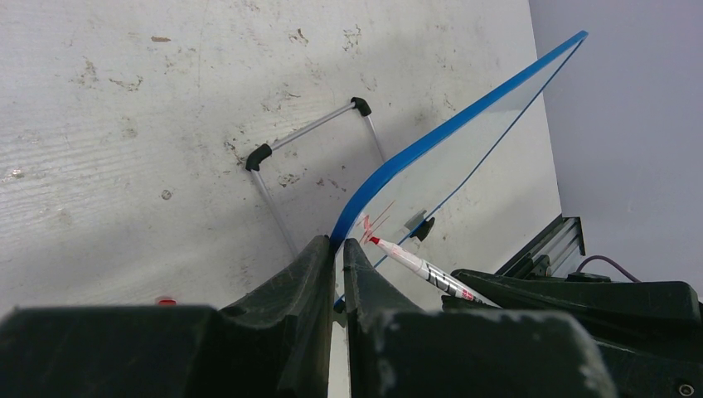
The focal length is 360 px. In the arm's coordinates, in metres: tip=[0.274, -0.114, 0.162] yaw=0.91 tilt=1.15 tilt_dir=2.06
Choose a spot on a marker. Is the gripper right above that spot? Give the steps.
Marker: at (440, 278)
Going straight down, the gripper lands at: (202, 240)
Error right in the image: about 0.088 m
Error up in the image: about -0.020 m
Image right, in the arm's axes = (cos(yaw), sin(yaw)) = (cos(0.91), sin(0.91)) = (0.614, 0.790)
Image up, in the arm's axes = (-sin(yaw), cos(yaw)) = (-0.790, 0.614)
Move = error right * image right + error up * image up = 0.088 * (0.614, 0.790) + (-0.020) * (-0.790, 0.614) = (0.070, 0.057) m
New position = tip + move = (0.274, -0.114) + (0.070, 0.057) = (0.344, -0.057) m
Length of the move = sqrt(0.070^2 + 0.057^2) = 0.090 m
Lined up (within 0.02 m)? 0.090 >= 0.02, so no
